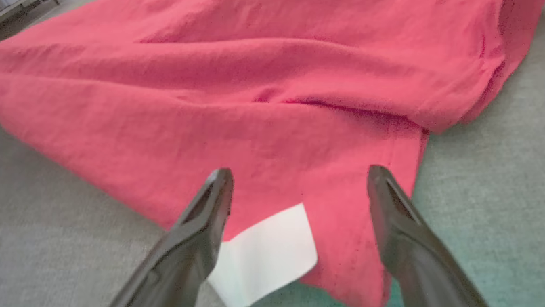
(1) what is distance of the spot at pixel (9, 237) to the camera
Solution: The camera is separated from the spot at pixel (9, 237) by 18.2 centimetres.
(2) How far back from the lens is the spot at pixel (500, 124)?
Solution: The spot at pixel (500, 124) is at a depth of 15.0 centimetres.
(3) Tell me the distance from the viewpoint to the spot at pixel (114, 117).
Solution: Looking through the camera, the spot at pixel (114, 117) is about 17.2 centimetres away.
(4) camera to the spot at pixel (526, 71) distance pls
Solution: The camera sees the spot at pixel (526, 71) at a depth of 17.0 centimetres.
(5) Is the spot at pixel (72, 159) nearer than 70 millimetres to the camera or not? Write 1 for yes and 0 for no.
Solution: 0
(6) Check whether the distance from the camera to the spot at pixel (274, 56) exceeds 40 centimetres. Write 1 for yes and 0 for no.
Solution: 0
